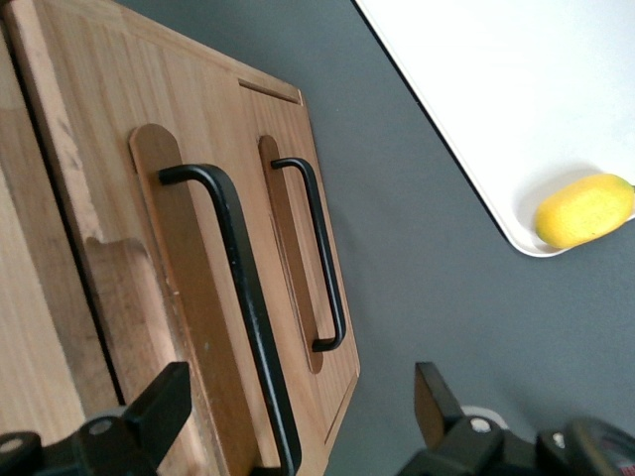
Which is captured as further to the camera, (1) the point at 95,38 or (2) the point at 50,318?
(1) the point at 95,38

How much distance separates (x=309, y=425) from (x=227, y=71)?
271 mm

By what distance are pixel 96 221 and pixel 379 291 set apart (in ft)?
1.141

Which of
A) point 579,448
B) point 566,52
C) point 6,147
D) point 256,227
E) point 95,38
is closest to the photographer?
point 579,448

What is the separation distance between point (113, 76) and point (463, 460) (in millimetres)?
182

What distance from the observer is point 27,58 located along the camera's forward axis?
13.2 cm

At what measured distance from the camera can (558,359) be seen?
403 millimetres

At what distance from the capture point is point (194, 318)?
0.175 meters

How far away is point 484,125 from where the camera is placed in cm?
37.2

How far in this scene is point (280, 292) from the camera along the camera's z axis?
0.917ft

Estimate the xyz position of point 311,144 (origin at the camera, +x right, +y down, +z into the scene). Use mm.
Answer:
(-12, -103, 420)

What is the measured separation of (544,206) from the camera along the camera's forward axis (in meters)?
0.347

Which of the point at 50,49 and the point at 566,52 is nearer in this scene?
the point at 50,49

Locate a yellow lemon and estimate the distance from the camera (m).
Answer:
(583, 210), 0.325 m

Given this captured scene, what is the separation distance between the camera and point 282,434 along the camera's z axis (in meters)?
0.179

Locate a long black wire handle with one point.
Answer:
(237, 288)

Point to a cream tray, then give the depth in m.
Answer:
[495, 79], 0.361 m

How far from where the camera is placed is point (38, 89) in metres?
0.133

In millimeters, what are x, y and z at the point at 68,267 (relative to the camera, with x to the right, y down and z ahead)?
(-92, 10, 137)

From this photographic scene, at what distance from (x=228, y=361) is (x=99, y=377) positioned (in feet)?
0.213
